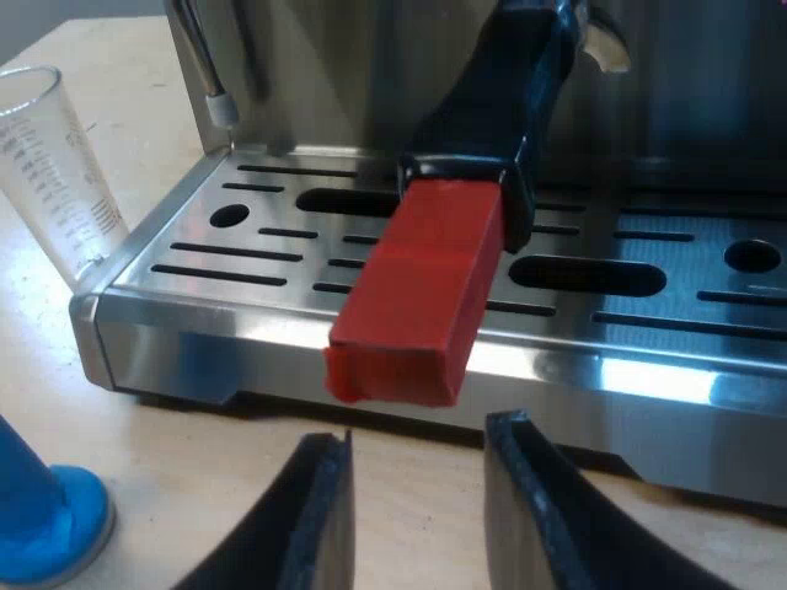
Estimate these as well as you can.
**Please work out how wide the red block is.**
2.3 centimeters.

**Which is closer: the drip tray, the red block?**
The red block.

